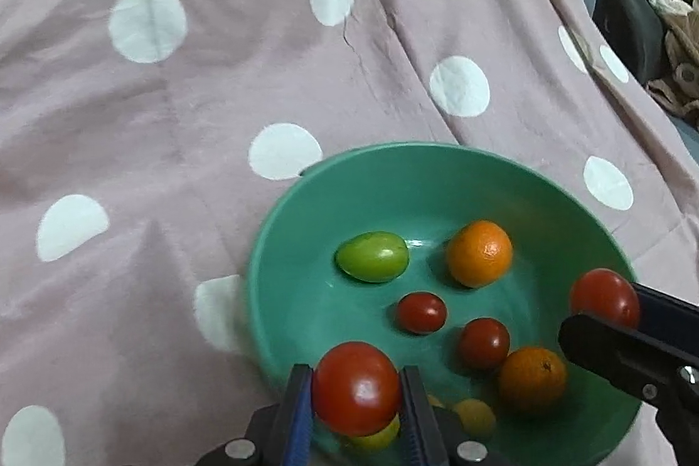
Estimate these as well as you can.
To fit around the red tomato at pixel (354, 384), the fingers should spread 1.0 inches.
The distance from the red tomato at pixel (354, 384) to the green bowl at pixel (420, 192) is 6.9 inches.
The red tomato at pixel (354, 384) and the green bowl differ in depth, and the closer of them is the red tomato.
